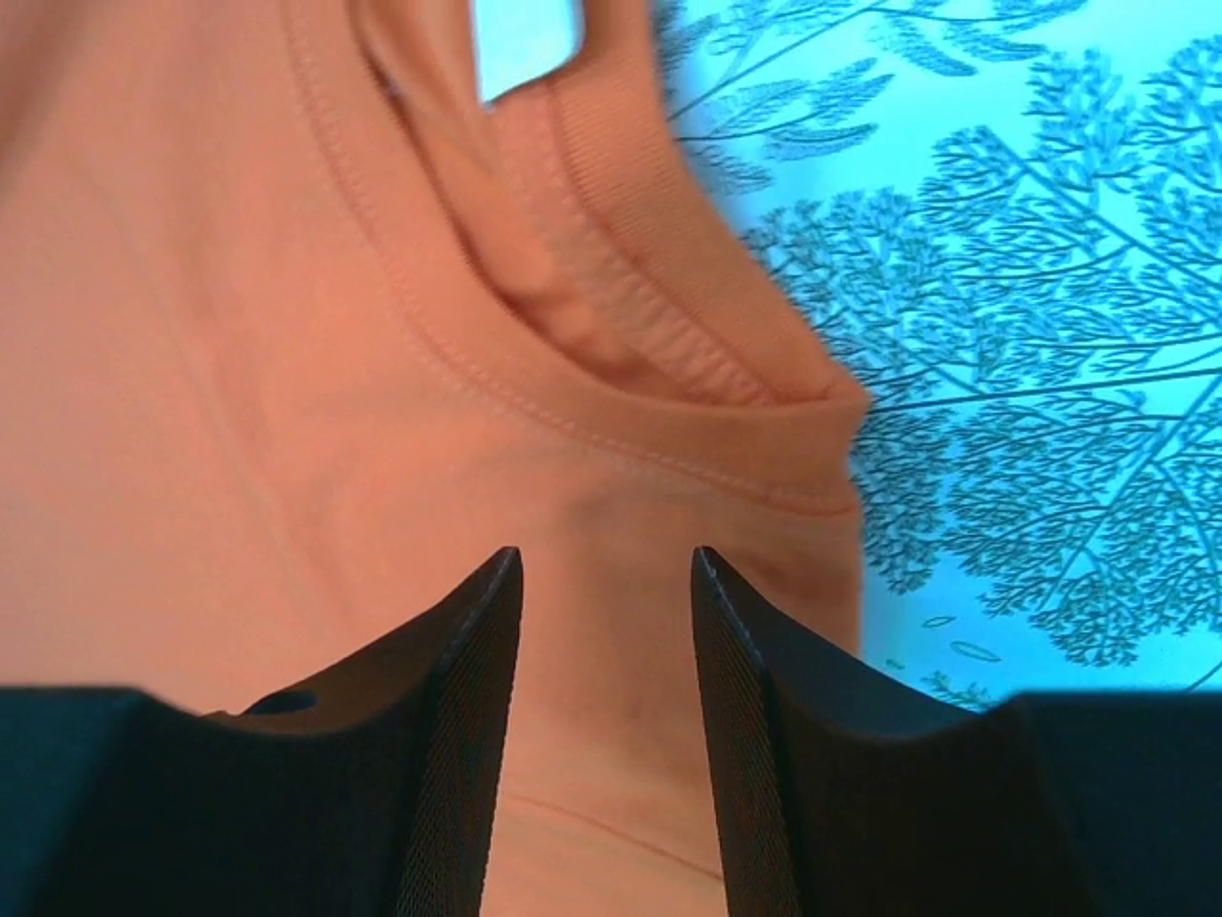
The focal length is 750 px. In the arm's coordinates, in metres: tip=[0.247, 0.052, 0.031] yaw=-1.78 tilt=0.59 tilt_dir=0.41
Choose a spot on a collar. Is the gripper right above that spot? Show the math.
Collar: pixel (631, 362)
Going straight down, the gripper lands at: (639, 519)
Gap right in the image ≈ -0.001 m
Gap up in the image ≈ 0.037 m
Image right, in the arm's axes = (cos(yaw), sin(yaw)) = (cos(-1.78), sin(-1.78)) = (-0.208, -0.978)
Image up, in the arm's axes = (-sin(yaw), cos(yaw)) = (0.978, -0.208)
Move = gap right × image right + gap up × image up = -0.001 × (-0.208, -0.978) + 0.037 × (0.978, -0.208) = (0.036, -0.007) m
Goal = tip + move = (0.247, 0.052) + (0.036, -0.007) = (0.283, 0.045) m
Length of the move = √(0.036² + (-0.007)²) = 0.037 m
Lined up (within 0.02 m)? 0.037 ≥ 0.02, so no
